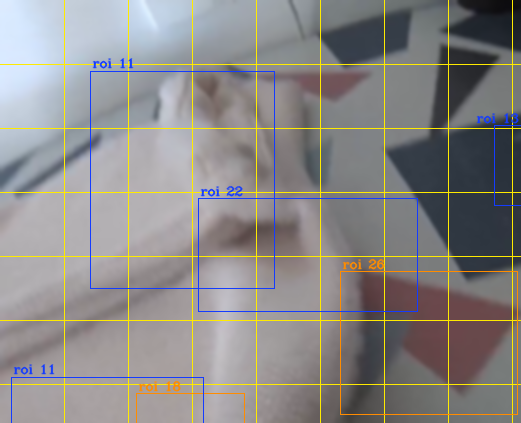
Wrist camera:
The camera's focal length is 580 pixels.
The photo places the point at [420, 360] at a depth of 23.6 centimetres.
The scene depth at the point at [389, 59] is 48.7 centimetres.
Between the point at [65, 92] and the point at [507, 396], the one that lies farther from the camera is the point at [65, 92].
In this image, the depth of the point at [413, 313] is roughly 25.9 centimetres.
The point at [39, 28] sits 57.6 centimetres from the camera.
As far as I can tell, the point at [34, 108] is 62.1 centimetres from the camera.
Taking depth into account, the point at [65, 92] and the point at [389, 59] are 34.6 centimetres apart.
